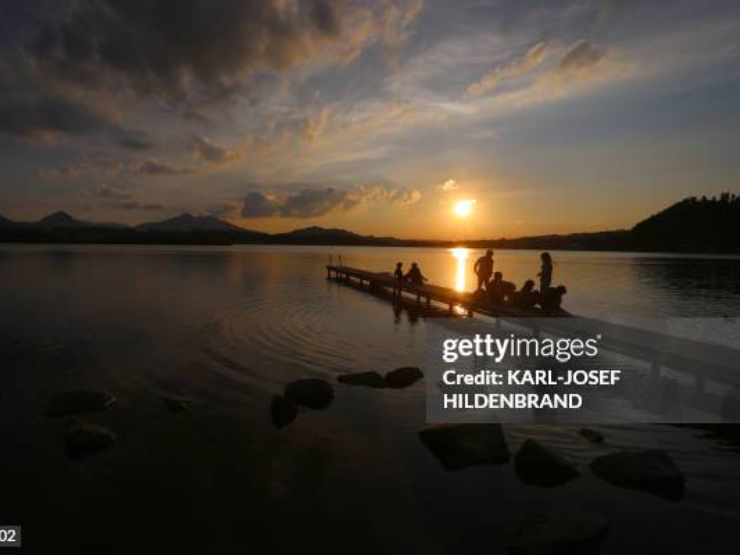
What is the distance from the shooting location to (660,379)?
1416 cm

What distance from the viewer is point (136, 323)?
2364 cm

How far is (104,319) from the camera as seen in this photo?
80.4 feet

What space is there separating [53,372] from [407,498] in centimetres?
1387

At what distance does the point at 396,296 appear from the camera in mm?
38943

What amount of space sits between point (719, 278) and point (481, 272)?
61.4 metres

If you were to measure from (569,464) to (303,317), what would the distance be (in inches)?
793

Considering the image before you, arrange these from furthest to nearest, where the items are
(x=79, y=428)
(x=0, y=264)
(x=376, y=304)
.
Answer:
(x=0, y=264), (x=376, y=304), (x=79, y=428)

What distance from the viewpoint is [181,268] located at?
6800cm

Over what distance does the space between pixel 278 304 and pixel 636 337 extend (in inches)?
937

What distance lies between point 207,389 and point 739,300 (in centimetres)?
4880

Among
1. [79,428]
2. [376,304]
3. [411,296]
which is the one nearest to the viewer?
[79,428]

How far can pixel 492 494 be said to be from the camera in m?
8.29

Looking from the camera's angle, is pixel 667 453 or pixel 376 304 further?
pixel 376 304

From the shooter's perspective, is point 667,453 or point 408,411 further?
point 408,411

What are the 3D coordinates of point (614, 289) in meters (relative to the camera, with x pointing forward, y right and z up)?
(52.53, 29.28, -1.44)

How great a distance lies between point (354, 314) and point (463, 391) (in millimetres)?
16111

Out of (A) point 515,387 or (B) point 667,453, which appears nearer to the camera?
(B) point 667,453

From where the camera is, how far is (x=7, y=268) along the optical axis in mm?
56411

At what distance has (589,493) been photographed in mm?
8339

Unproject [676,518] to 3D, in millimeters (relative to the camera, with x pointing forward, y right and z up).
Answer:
(7725, 5372, -4236)

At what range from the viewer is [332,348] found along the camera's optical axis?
63.9 ft

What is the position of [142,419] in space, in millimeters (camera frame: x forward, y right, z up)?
(10972, -6055, -3781)
